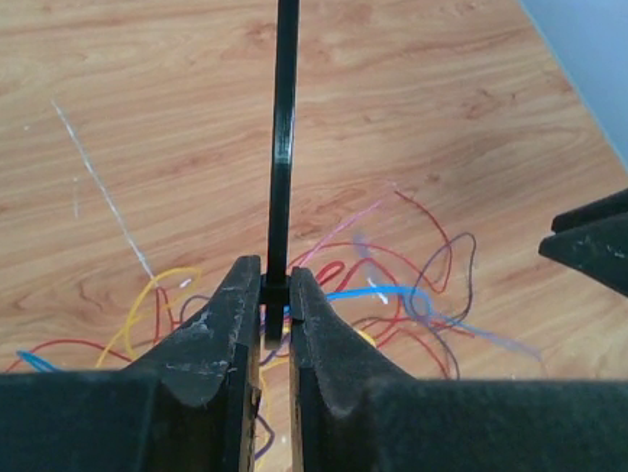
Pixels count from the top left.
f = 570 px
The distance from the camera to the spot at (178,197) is 43 centimetres.
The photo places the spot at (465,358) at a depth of 48 centimetres.
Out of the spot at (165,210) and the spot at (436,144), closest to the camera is the spot at (165,210).
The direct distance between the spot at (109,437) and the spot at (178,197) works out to 41 centimetres.
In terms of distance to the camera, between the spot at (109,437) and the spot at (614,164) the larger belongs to the spot at (614,164).
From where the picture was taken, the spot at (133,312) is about 38 centimetres away.
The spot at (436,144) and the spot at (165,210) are 28 centimetres apart.
